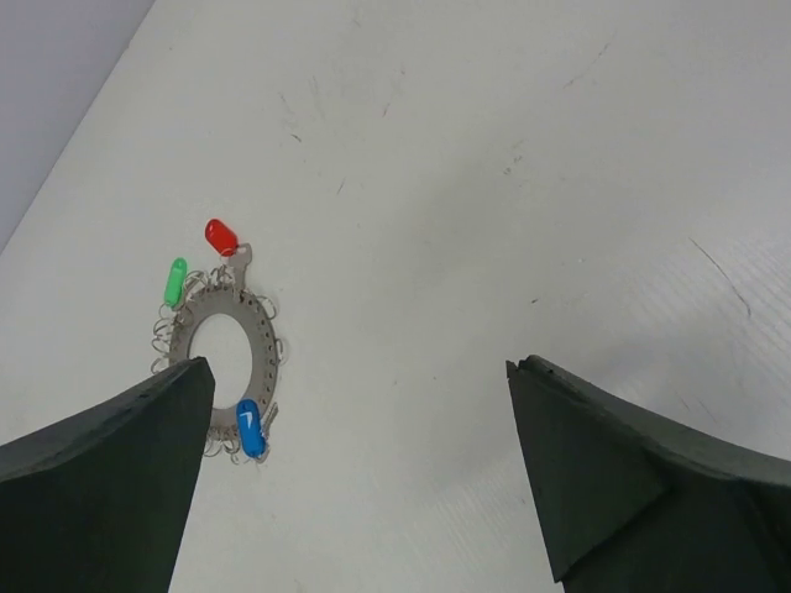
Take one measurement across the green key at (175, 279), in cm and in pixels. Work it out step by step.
Real size ≈ 4.7 cm
Edge pixels: (169, 305), (182, 258)
Size in pixels = √((182 - 169)² + (305 - 258)²) = 49 px
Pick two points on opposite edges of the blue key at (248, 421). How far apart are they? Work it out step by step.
Real size ≈ 4.9 cm
Edge pixels: (244, 399), (256, 457)
Size in pixels = √((256 - 244)² + (457 - 399)²) = 59 px
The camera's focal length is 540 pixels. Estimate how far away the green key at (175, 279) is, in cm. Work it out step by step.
Depth = focal length · real size / size in pixels = 540 · 4.7 / 49 = 51.8 cm
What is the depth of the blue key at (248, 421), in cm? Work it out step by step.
Depth = focal length · real size / size in pixels = 540 · 4.9 / 59 = 44.8 cm
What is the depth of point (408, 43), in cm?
38.9
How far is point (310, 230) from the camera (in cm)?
43.0
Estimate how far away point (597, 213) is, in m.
0.310
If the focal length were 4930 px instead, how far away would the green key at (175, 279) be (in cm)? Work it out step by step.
Depth = focal length · real size / size in pixels = 4930 · 4.7 / 49 = 472.9 cm
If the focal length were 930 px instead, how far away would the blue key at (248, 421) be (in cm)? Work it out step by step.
Depth = focal length · real size / size in pixels = 930 · 4.9 / 59 = 77.2 cm
